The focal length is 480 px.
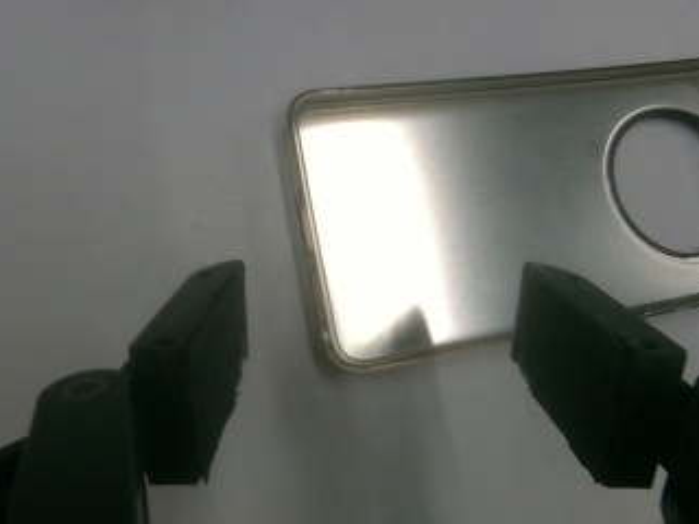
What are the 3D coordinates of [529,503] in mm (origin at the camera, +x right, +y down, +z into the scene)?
(51, 68, 134)

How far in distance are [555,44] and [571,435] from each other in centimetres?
14.1

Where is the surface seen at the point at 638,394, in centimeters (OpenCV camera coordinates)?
(4.1, 1.9, 6.8)

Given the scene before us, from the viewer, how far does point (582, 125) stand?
0.161 m

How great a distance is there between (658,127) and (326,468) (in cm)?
15.9

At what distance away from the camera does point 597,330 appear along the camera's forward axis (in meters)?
0.074

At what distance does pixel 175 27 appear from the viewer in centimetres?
14.0

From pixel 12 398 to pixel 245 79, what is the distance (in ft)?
0.345

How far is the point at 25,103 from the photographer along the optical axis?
0.127m

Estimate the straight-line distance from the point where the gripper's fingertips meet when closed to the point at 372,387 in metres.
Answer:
0.034

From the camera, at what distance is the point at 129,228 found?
4.95 inches

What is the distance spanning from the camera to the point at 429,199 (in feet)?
0.476

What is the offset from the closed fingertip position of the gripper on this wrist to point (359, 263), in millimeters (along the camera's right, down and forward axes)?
(-3, -6, 24)

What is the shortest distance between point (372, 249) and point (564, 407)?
0.232 ft

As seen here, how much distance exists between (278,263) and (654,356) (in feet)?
0.300

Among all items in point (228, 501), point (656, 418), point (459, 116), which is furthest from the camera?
point (459, 116)

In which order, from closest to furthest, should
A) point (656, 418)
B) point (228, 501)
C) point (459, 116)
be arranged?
1. point (656, 418)
2. point (228, 501)
3. point (459, 116)

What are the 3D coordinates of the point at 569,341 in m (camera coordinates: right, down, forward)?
(0.037, 0.013, 0.081)

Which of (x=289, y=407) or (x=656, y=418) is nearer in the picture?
(x=656, y=418)

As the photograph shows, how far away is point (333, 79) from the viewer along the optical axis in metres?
0.147

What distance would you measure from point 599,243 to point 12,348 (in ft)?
0.561

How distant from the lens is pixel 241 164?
0.445ft

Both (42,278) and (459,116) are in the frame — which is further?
(459,116)

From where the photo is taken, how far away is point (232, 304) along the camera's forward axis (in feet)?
0.283

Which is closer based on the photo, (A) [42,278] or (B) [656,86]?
(A) [42,278]

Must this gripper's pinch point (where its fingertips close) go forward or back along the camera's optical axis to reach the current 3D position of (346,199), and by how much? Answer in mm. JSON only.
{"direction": "forward", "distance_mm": 27}

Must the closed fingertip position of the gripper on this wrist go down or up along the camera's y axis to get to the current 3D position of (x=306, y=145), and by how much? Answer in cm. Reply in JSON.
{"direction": "up", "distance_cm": 4.1}
